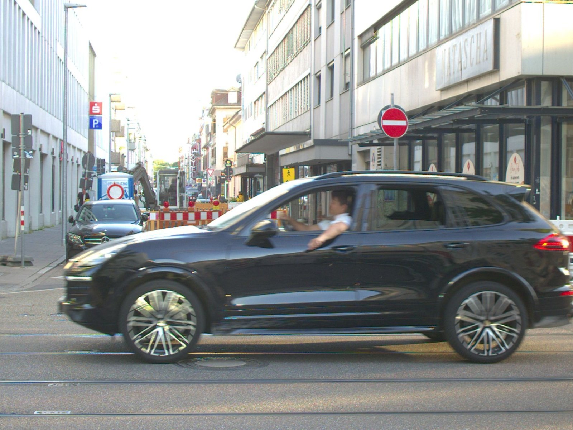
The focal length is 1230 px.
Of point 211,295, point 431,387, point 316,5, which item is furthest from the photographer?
point 316,5

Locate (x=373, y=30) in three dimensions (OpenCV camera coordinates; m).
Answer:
(2.88, -6.03, 40.51)

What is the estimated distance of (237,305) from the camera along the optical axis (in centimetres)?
1082

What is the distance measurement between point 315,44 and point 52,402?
163 ft

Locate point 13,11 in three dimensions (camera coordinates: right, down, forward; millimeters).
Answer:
(-8050, -5942, 35965)

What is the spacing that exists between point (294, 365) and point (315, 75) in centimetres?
4770

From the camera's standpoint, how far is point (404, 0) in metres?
35.0

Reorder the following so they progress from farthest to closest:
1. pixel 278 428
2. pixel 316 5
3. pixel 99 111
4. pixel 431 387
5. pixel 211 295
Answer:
pixel 99 111
pixel 316 5
pixel 211 295
pixel 431 387
pixel 278 428

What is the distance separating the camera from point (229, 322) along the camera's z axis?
11.0 m

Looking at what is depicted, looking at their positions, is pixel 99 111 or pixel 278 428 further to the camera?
pixel 99 111

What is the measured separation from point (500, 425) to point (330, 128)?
4406cm

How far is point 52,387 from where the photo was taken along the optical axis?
31.6 feet

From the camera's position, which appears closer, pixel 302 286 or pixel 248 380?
pixel 248 380

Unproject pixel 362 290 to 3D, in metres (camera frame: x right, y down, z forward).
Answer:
(0.67, 0.67, 10.85)

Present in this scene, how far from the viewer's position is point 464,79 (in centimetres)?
2736

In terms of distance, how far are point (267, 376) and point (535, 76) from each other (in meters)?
13.9

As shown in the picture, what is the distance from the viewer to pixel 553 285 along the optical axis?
37.0ft

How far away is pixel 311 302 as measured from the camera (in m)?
10.9

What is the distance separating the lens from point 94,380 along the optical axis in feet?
32.8

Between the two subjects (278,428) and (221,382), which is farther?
(221,382)

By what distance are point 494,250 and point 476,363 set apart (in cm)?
105

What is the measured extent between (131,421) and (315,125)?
1969 inches

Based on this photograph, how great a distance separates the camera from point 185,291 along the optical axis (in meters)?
10.6
